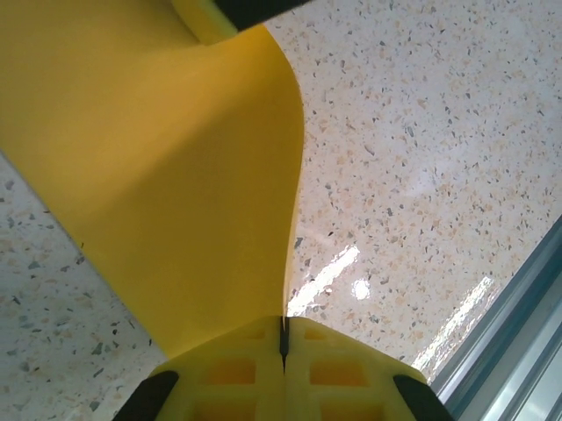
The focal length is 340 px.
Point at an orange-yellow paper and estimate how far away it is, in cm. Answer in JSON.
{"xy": [156, 140], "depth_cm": 11.9}
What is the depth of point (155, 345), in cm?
11.8
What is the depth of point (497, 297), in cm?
18.3
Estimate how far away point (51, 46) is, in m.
0.109
